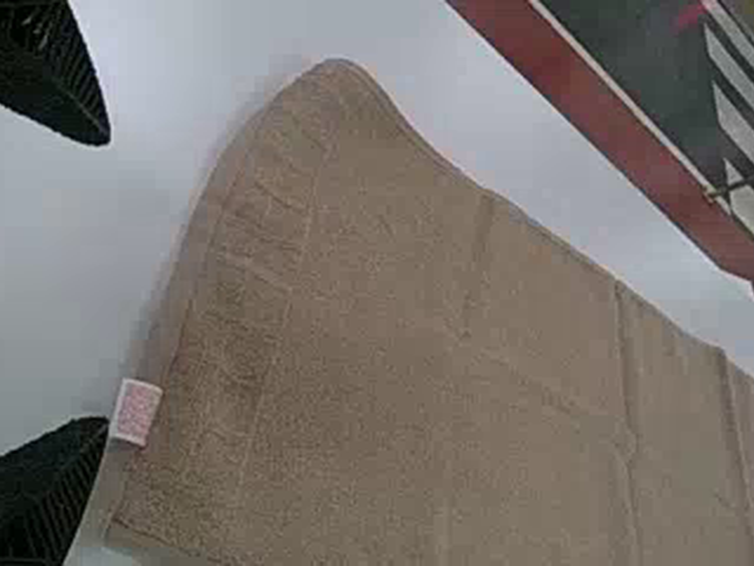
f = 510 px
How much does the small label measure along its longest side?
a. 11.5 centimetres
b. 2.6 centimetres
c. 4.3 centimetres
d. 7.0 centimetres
b
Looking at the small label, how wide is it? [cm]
1.8 centimetres.
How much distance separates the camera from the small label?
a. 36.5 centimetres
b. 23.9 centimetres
b
